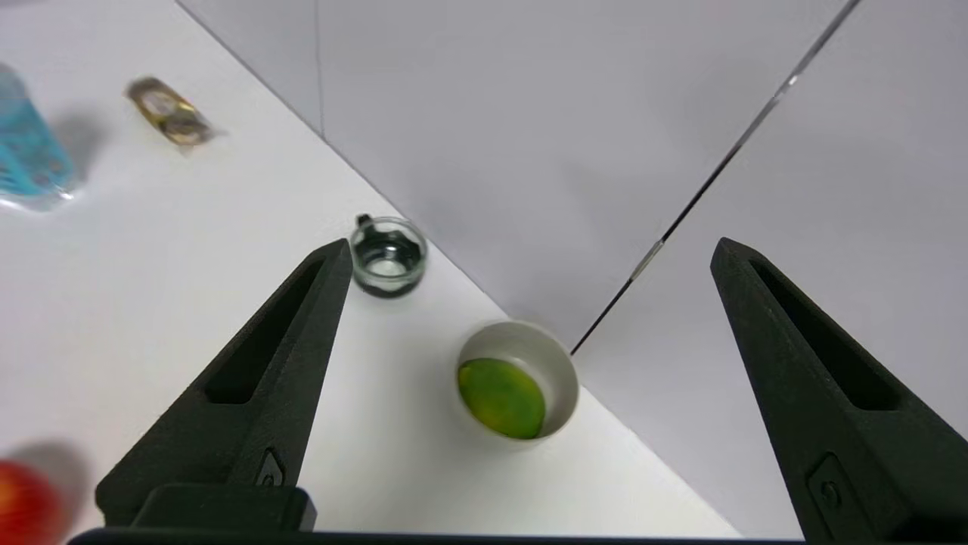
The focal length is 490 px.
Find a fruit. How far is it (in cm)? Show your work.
Position in the image: (502, 396)
Opposite edges: (458, 379), (544, 413)
Span in the image = √((544 − 458)² + (413 − 379)²) = 92 px
Physical span ≈ 9.2 cm
Depth = focal length × physical span / span in the image = 490 × 9.2 / 92 = 49.0 cm
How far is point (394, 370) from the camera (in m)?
0.487
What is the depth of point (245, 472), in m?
0.070
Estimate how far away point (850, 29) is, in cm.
23.0
